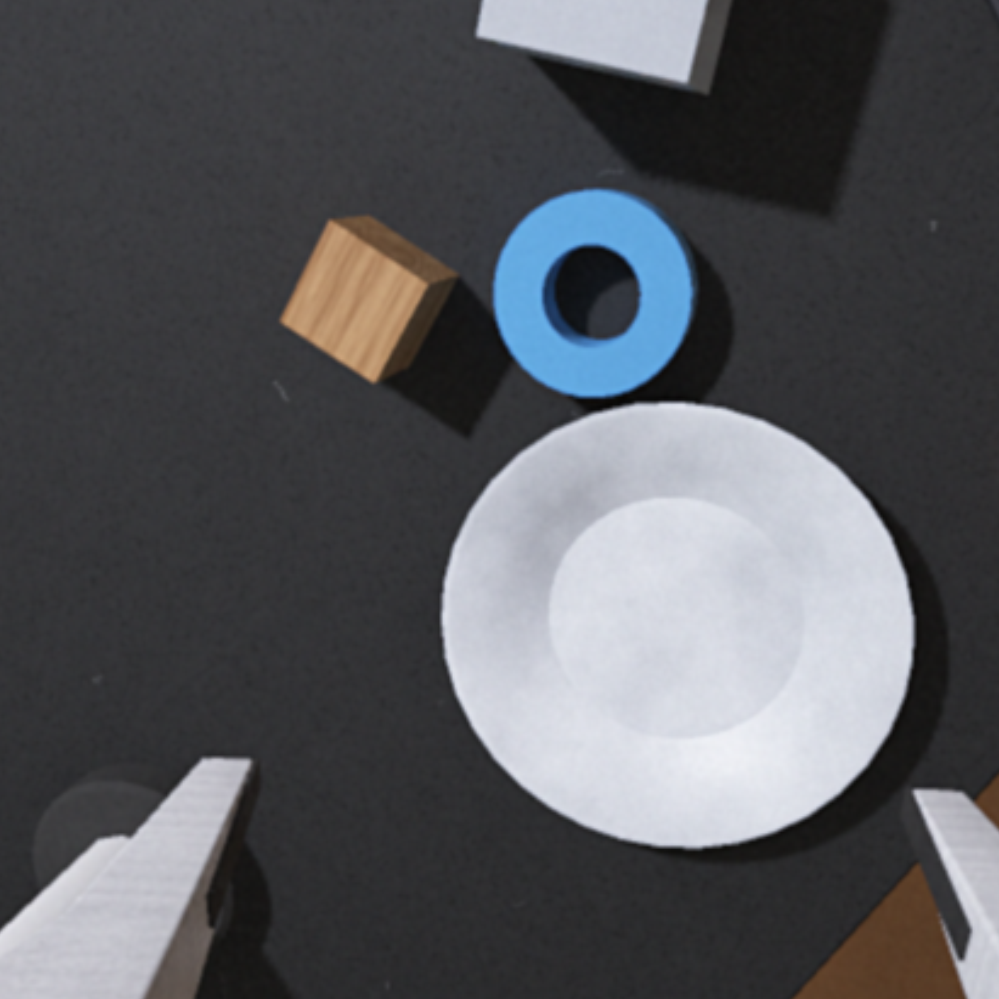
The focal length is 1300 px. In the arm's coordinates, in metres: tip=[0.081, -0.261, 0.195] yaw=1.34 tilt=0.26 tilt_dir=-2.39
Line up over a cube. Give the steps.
Cube: at (368, 297)
Where the gripper would land: (730, 427)
Error right in the picture ≈ -0.116 m
Error up in the picture ≈ 0.034 m
Picture right, in the arm's axes = (cos(yaw), sin(yaw)) = (cos(1.34), sin(1.34)) = (0.229, 0.973)
Picture up, in the arm's axes = (-sin(yaw), cos(yaw)) = (-0.973, 0.229)
Move = error right * picture right + error up * picture up = -0.116 * (0.229, 0.973) + 0.034 * (-0.973, 0.229) = (-0.060, -0.105) m
New position = tip + move = (0.081, -0.261) + (-0.060, -0.105) = (0.021, -0.366) m
Distance to move = sqrt((-0.060)^2 + (-0.105)^2) = 0.121 m
Already lined up (within 0.02 m)? 0.121 >= 0.02, so no
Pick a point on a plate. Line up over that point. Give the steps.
Plate: at (676, 625)
Where the gripper would land: (730, 427)
Error right in the picture ≈ -0.013 m
Error up in the picture ≈ -0.075 m
Picture right, in the arm's axes = (cos(yaw), sin(yaw)) = (cos(1.34), sin(1.34)) = (0.229, 0.973)
Picture up, in the arm's axes = (-sin(yaw), cos(yaw)) = (-0.973, 0.229)
Move = error right * picture right + error up * picture up = -0.013 * (0.229, 0.973) + (-0.075) * (-0.973, 0.229) = (0.070, -0.030) m
New position = tip + move = (0.081, -0.261) + (0.070, -0.030) = (0.151, -0.291) m
Distance to move = sqrt(0.070^2 + (-0.030)^2) = 0.076 m
Already lined up (within 0.02 m)? 0.076 >= 0.02, so no
